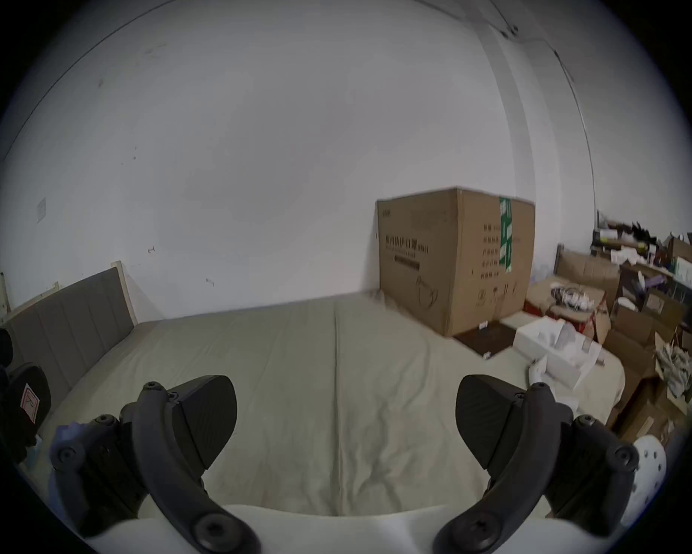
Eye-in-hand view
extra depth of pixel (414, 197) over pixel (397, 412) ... 367 mm
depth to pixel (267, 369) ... 554 mm
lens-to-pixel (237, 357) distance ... 601 mm
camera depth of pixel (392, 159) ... 1034 mm
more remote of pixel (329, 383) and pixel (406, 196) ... Pixel (406, 196)
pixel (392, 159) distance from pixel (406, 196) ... 375 mm
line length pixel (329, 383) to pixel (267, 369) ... 195 mm
